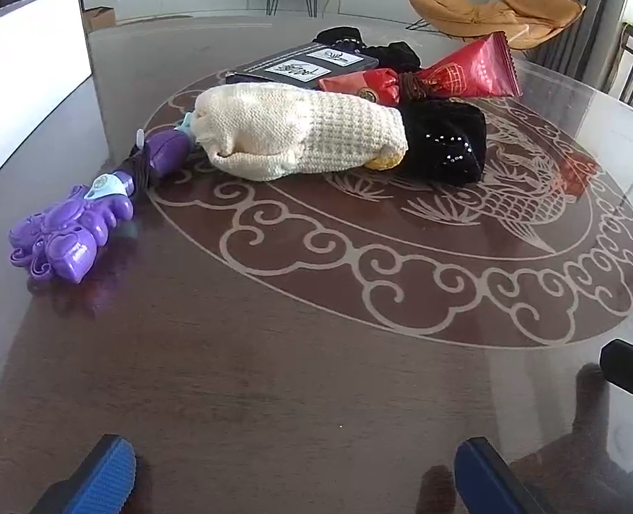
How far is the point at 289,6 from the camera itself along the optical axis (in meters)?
2.351

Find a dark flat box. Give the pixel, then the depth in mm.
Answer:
(308,62), 254 mm

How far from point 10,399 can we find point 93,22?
2869 mm

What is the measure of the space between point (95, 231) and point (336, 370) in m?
0.111

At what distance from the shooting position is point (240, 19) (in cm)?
49.2

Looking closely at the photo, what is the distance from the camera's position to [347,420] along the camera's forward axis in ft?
0.402

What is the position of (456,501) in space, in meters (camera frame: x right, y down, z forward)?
(0.046, 0.074, 0.105)

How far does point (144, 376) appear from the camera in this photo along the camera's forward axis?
12.6 centimetres

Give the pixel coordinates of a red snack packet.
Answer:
[466, 72]

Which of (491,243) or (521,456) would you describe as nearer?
(521,456)

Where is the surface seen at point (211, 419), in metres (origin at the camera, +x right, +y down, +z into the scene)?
(-0.033, 0.051, 0.118)

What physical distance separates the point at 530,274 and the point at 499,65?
13.6 cm

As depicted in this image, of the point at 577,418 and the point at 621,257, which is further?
the point at 621,257

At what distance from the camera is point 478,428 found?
0.123 metres

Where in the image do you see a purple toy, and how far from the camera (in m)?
(71, 233), 0.141 m

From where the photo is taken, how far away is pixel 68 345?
0.428 feet

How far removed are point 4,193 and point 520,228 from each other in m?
0.306

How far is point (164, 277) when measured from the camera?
15.8 cm

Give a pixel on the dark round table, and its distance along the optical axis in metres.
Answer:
(275, 372), 0.133 metres

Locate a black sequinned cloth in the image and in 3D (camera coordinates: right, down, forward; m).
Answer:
(446, 141), at (0.069, -0.063, 0.202)

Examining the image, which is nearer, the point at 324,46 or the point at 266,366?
the point at 266,366

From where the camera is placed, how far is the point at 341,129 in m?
0.191

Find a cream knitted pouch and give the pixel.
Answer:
(302, 135)
